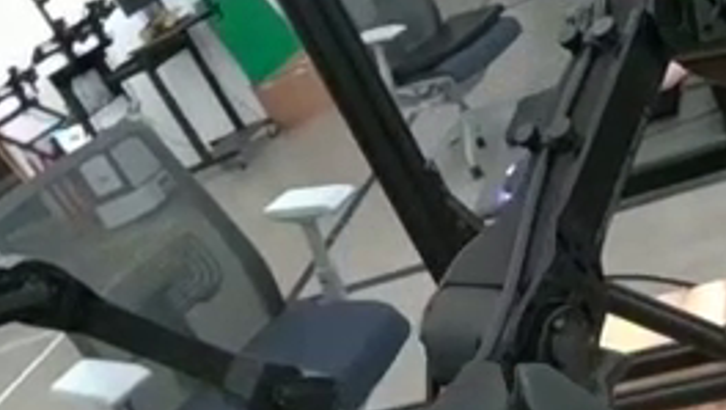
please estimate depth for pixel (378, 334)
Measure in m. Just the number.
Answer: 1.87
please estimate depth for pixel (59, 105)
Measure in m. Just the number.
Answer: 5.29
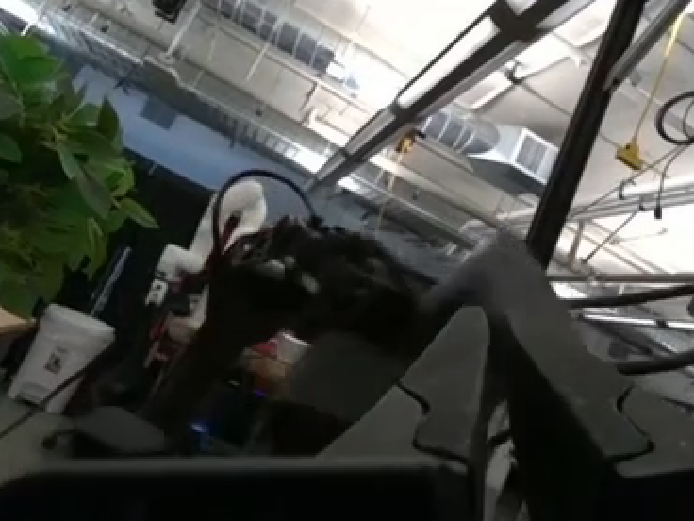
please estimate depth for pixel (323, 185)
Measure in m. Just the number.
Answer: 5.05
please estimate depth for pixel (528, 344)
Measure in m. Just the number.
Answer: 0.09
